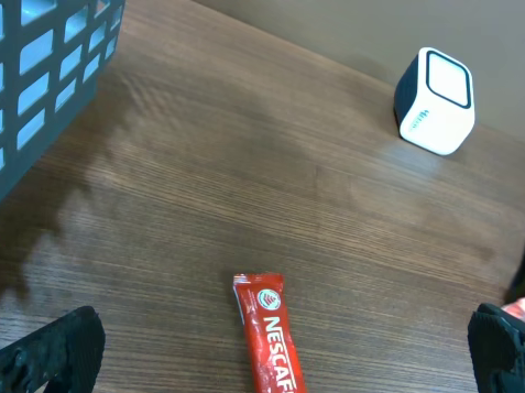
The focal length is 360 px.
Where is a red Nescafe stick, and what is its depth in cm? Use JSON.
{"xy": [279, 379], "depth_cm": 18.8}
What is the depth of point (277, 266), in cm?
25.4
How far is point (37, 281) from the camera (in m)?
0.185
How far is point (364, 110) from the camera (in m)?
0.486
